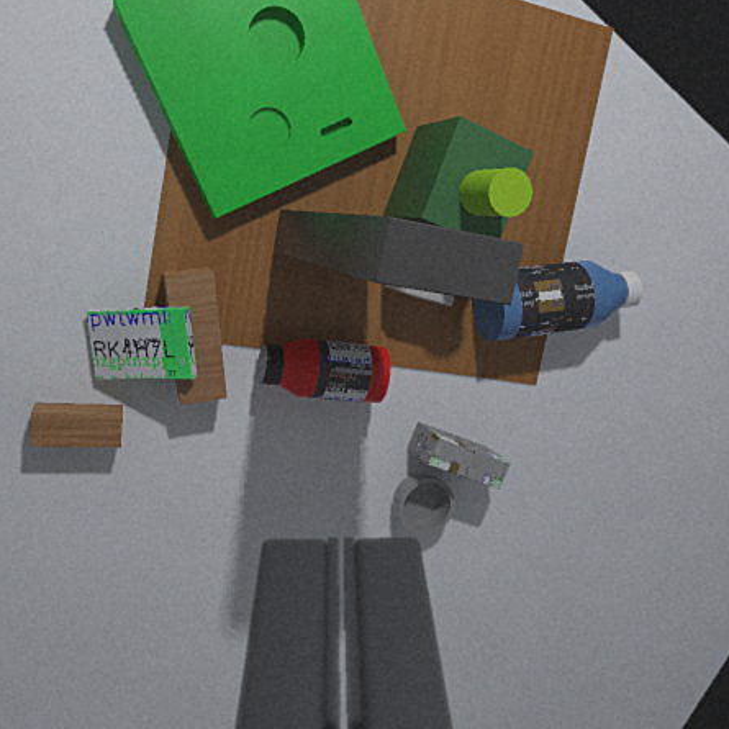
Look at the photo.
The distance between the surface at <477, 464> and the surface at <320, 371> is 15.3cm.
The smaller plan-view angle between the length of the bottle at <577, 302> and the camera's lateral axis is 4 deg.
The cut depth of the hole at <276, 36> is 1.1cm.
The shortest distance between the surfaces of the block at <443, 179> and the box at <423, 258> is 1.4cm.
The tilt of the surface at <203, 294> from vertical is 90 deg.
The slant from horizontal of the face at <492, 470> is 0 deg.
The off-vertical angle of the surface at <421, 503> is 90 deg.
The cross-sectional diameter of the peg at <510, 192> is 3.1cm.
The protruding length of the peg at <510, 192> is 4.3cm.
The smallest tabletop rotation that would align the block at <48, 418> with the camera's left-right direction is 6 deg.
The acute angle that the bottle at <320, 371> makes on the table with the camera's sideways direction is 9 deg.
